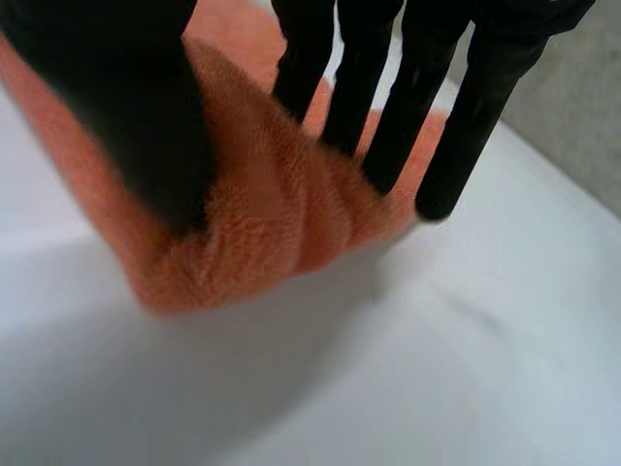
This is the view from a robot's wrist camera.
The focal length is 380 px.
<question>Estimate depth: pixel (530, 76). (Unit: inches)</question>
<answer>It's roughly 23.3in from the lens.</answer>
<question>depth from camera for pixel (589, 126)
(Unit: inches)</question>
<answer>Around 21.7in.</answer>
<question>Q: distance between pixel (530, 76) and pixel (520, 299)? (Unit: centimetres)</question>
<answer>My estimate is 50.2cm.</answer>
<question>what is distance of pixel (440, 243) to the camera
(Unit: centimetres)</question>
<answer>Looks like 23.8cm.</answer>
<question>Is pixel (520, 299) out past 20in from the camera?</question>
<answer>No.</answer>
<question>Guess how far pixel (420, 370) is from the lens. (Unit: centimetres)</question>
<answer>Looks like 16.9cm.</answer>
